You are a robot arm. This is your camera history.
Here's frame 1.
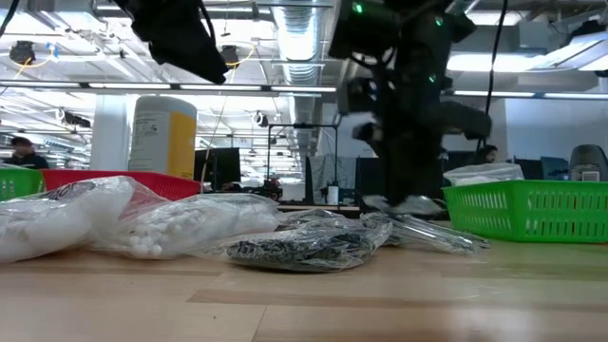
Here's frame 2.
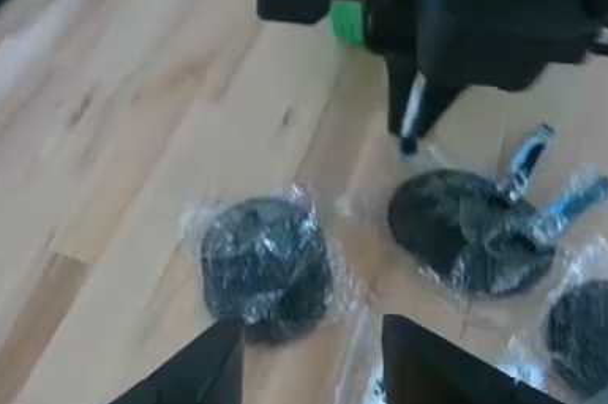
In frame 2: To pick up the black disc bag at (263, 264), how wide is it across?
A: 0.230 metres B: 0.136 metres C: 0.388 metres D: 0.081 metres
D
